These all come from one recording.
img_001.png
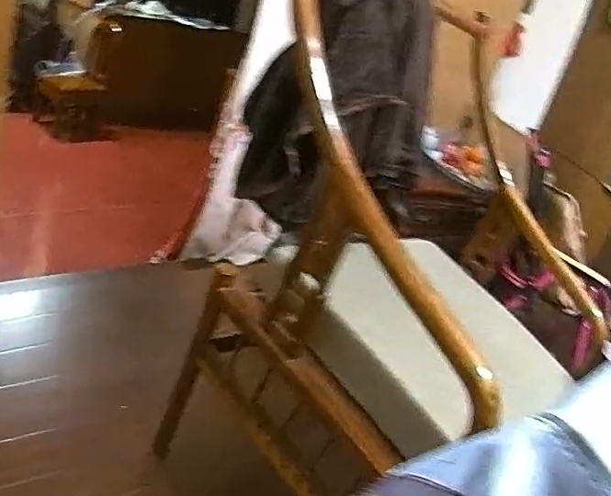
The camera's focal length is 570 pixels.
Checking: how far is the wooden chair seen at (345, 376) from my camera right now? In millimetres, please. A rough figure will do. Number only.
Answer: 769
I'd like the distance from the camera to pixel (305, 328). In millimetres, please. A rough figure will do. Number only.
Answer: 771
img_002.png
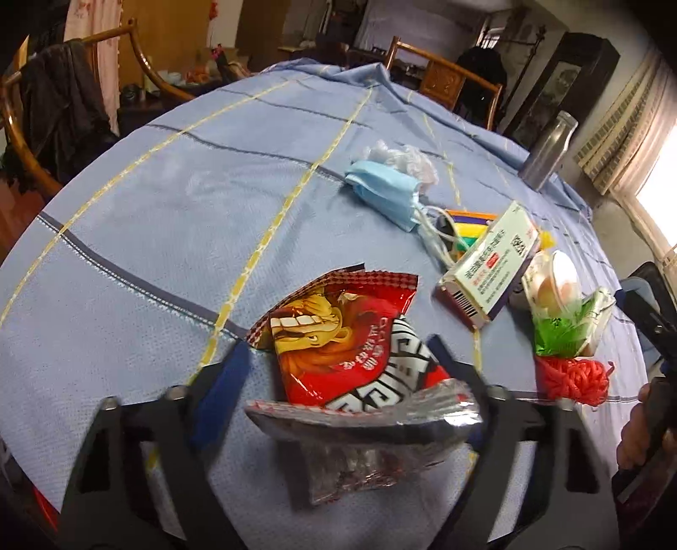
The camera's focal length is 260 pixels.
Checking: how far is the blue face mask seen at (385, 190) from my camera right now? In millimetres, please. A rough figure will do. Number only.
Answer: 196
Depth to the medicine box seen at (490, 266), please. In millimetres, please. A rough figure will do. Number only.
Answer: 162
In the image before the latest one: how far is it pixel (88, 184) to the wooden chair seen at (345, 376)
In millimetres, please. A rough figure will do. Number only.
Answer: 1878
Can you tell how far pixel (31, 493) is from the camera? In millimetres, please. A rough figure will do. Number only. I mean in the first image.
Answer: 856
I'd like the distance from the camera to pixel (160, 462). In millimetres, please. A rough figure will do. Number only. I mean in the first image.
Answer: 1043
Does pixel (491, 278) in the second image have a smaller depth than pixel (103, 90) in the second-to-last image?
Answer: Yes
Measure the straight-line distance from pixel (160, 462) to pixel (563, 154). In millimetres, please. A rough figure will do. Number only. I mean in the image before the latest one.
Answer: 2237
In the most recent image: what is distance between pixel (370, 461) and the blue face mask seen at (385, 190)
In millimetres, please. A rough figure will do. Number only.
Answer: 181
